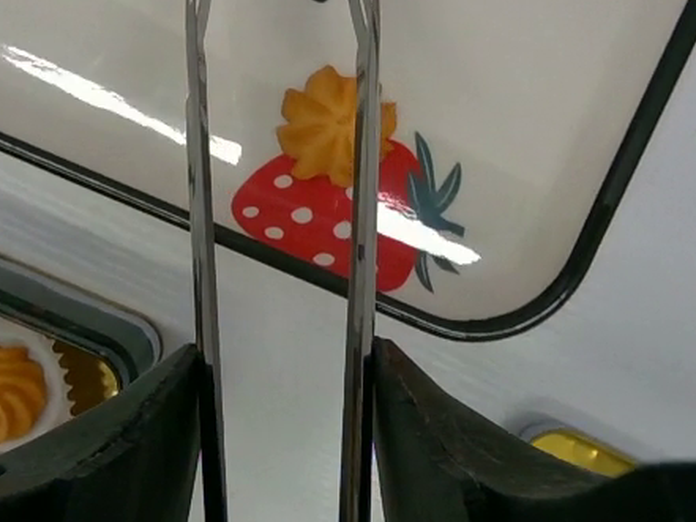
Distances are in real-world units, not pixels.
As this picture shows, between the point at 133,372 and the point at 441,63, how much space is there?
153 millimetres

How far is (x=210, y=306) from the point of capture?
23.4cm

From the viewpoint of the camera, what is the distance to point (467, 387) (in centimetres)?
24.8

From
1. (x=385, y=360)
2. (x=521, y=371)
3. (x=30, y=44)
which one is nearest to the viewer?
(x=385, y=360)

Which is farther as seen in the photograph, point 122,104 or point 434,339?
point 434,339

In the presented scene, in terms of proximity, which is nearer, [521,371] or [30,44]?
[30,44]

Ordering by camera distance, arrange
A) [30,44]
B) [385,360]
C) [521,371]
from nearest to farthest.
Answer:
[385,360] → [30,44] → [521,371]

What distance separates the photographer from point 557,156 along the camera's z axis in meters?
0.238

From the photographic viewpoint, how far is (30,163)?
0.701ft

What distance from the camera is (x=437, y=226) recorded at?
0.781 ft

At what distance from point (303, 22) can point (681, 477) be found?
0.717 feet

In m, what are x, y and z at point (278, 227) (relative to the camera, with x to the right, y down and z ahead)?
(-0.026, -0.012, 0.230)

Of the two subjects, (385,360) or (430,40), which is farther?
(430,40)

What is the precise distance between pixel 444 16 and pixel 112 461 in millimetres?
202

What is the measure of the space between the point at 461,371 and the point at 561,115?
0.104 metres

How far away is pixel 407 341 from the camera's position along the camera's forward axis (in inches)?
9.62

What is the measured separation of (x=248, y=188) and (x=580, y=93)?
12.8 cm

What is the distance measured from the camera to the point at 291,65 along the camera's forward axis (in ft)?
0.748

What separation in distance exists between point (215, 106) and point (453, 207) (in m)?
0.096

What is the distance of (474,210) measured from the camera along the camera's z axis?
238 mm

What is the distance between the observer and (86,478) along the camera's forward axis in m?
0.069

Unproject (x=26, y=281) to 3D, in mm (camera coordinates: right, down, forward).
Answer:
(-113, 7, 211)

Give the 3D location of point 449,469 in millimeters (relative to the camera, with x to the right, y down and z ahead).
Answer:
(12, 25, 75)
